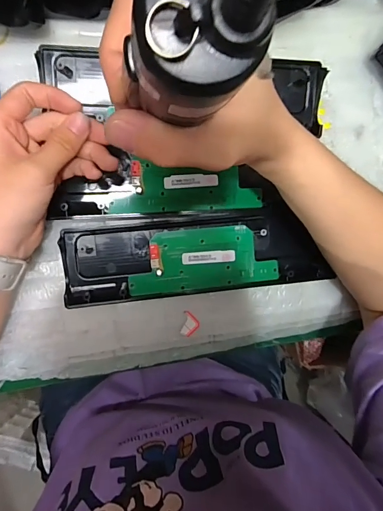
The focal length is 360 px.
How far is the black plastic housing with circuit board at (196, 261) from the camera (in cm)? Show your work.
Endpoints: (62, 268), (312, 240)
True span ≈ 22.8 cm
Apparent span = √((312 - 62)² + (268 - 240)²) = 252 px
Distance from the camera = focal length × true span / apparent span = 360 × 22.8 / 252 = 32.6 cm
